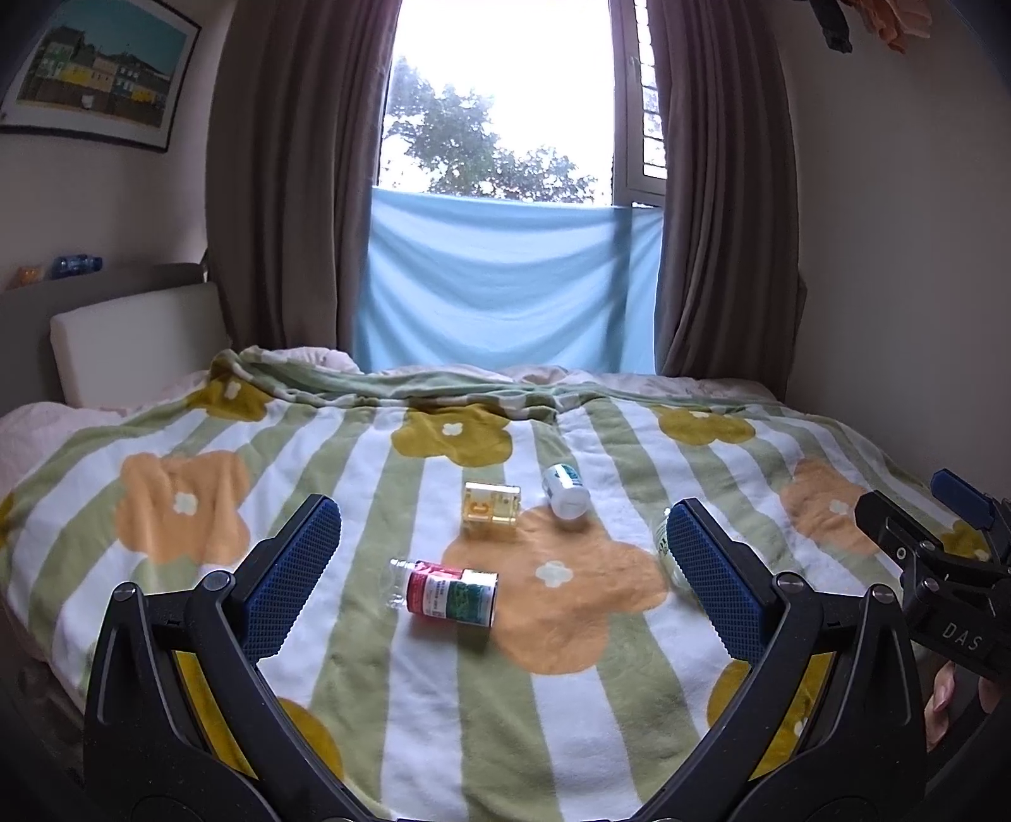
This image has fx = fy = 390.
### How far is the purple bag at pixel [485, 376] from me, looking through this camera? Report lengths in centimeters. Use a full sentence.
I don't see any purple bag in this image.

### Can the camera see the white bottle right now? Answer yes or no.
yes

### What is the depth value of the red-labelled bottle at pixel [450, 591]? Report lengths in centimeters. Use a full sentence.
The camera is separated from the red-labelled bottle at pixel [450, 591] by 33.0 cm.

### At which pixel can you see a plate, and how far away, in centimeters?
I'd need a view that shows the plate, and this one doesn't.

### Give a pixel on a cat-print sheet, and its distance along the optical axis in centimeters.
I don't see a cat-print sheet.

